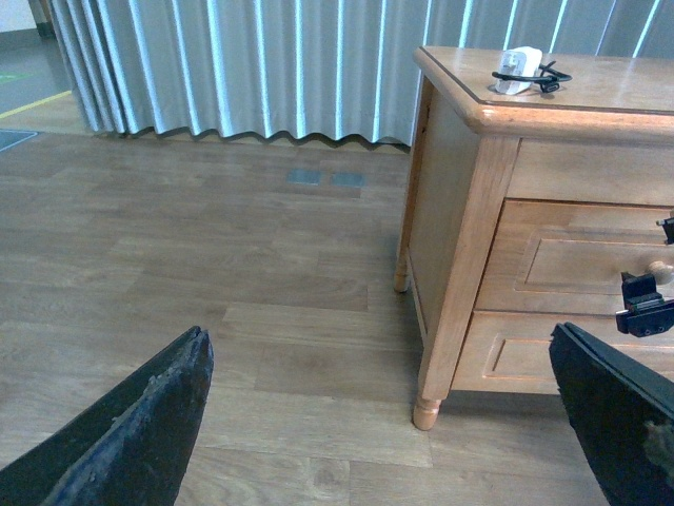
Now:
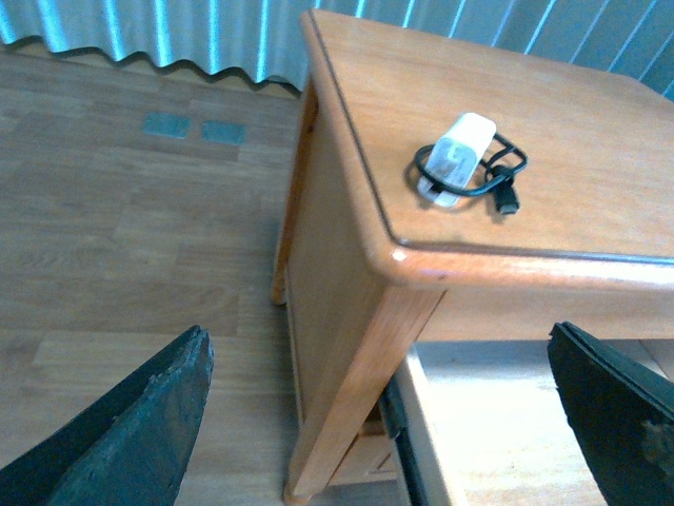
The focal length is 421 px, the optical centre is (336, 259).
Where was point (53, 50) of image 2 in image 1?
[224, 135]
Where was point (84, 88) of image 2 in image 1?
[244, 157]
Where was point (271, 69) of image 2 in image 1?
[383, 131]
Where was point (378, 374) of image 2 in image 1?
[483, 229]
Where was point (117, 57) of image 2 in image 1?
[266, 135]
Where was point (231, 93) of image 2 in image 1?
[351, 153]
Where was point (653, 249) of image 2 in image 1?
[670, 110]
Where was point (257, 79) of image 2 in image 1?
[372, 140]
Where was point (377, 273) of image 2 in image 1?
[473, 120]
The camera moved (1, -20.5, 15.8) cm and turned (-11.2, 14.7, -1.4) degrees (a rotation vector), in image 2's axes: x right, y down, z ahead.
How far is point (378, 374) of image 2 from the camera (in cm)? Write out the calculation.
Same point in image 1: (483, 229)
Lens distortion: small
With the camera's turn undone = (483, 229) rotated by (11.2, -14.7, 1.4) degrees = (374, 150)
Shift in y = 150 - 374 = -224 px
Pixels from centre = 150 - 259 = -109 px
Depth = (focal length * move down - pixels from centre * move ahead) / shift = (421 * (-20.5) - (-109) * 15.8) / (-224) = (-8630.5 - (-1722.2)) / (-224) = -6908.3 / (-224) = 30.8 cm
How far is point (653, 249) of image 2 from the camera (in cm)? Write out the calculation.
Same point in image 1: (670, 110)
Lens distortion: small
With the camera's turn undone = (670, 110) rotated by (11.2, -14.7, 1.4) degrees = (544, 48)
Shift in y = 48 - 249 = -201 px
Pixels from centre = 48 - 259 = -211 px
Depth = (focal length * move down - pixels from centre * move ahead) / shift = (421 * (-20.5) - (-211) * 15.8) / (-201) = (-8630.5 - (-3333.8)) / (-201) = -5296.7 / (-201) = 26.4 cm
